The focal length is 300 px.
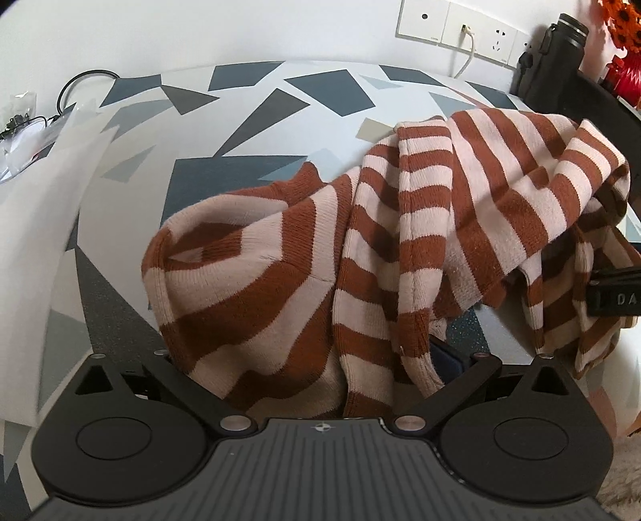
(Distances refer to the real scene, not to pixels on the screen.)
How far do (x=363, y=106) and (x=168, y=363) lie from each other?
12.94 inches

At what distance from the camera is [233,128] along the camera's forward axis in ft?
0.864

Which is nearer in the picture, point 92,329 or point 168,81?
point 92,329

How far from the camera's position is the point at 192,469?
0.043 metres

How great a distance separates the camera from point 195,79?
338 millimetres

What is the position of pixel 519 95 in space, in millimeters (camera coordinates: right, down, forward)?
(420, -361, 455)

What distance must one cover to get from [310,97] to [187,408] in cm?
34.1

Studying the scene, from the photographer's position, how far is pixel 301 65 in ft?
1.233

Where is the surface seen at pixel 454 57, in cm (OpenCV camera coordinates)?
(24.2, -38.0, 41.0)

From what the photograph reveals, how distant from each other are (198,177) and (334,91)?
213 millimetres

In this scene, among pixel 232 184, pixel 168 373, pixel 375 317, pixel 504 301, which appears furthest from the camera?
pixel 232 184

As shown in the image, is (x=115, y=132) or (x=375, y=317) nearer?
(x=375, y=317)

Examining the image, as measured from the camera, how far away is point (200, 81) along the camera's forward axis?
0.331 meters

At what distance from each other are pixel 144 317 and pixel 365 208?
0.138m

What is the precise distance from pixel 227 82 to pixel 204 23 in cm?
12.8

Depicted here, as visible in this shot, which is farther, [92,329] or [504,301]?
[504,301]

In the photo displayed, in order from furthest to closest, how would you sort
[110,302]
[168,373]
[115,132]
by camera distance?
[115,132] > [110,302] > [168,373]

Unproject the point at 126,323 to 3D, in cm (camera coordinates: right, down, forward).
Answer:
(-11.6, 3.5, 14.7)

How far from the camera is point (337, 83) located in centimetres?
34.5

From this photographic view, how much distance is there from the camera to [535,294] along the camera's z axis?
5.64 inches

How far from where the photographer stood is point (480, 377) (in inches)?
3.01

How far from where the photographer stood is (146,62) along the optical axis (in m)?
0.324
